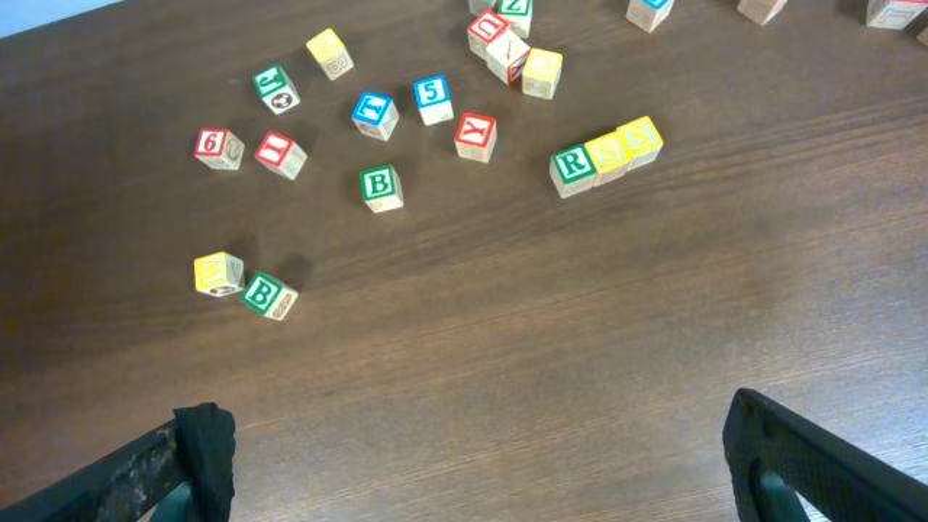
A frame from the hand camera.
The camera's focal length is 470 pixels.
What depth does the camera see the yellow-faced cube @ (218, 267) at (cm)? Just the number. 41.6
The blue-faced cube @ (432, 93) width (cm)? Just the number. 3.2
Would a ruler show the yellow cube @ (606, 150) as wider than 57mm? no
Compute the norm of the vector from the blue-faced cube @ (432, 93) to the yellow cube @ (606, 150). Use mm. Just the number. 166
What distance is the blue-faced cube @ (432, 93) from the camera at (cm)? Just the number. 43.5
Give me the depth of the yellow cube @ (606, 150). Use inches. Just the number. 15.7
